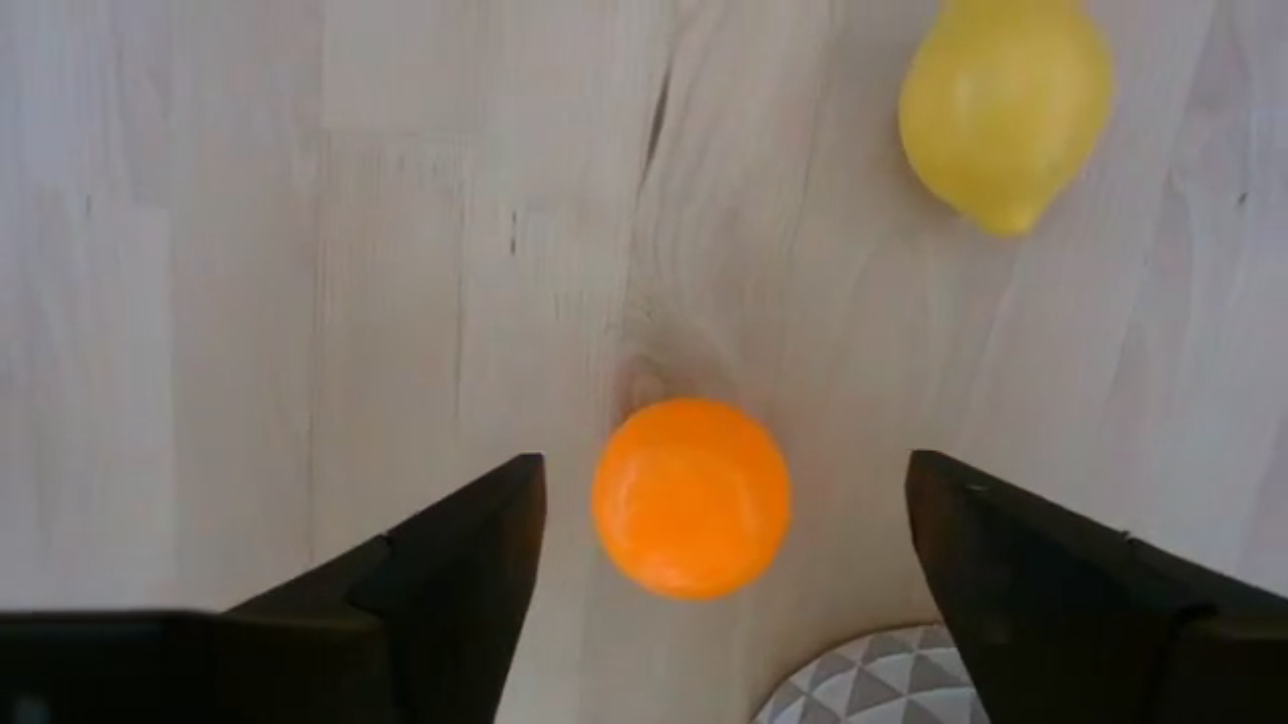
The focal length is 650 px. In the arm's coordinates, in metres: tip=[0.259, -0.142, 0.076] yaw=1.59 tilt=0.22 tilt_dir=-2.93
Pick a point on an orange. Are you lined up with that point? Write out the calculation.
Orange: pixel (691, 501)
Where the gripper would land: (701, 415)
Offset right in the image: about -0.002 m
Offset up in the image: about -0.018 m
Image right, in the arm's axes = (cos(yaw), sin(yaw)) = (cos(1.59), sin(1.59)) = (-0.019, 1.000)
Image up, in the arm's axes = (-sin(yaw), cos(yaw)) = (-1.000, -0.019)
Move = offset right * image right + offset up * image up = -0.002 * (-0.019, 1.000) + (-0.018) * (-1.000, -0.019) = (0.018, -0.002) m
Target = tip + move = (0.259, -0.142) + (0.018, -0.002) = (0.277, -0.144) m
Distance to move = sqrt(0.018^2 + (-0.002)^2) = 0.018 m
Lined up (within 0.02 m)? 0.018 < 0.02, so yes
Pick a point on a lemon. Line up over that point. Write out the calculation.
Lemon: pixel (1009, 83)
Where the gripper would land: (701, 415)
Offset right in the image: about 0.063 m
Offset up in the image: about 0.074 m
Image right, in the arm's axes = (cos(yaw), sin(yaw)) = (cos(1.59), sin(1.59)) = (-0.019, 1.000)
Image up, in the arm's axes = (-sin(yaw), cos(yaw)) = (-1.000, -0.019)
Move = offset right * image right + offset up * image up = 0.063 * (-0.019, 1.000) + 0.074 * (-1.000, -0.019) = (-0.075, 0.062) m
Target = tip + move = (0.259, -0.142) + (-0.075, 0.062) = (0.184, -0.080) m
Distance to move = sqrt((-0.075)^2 + 0.062^2) = 0.097 m
Lined up before moving (within 0.02 m)? 0.097 >= 0.02, so no
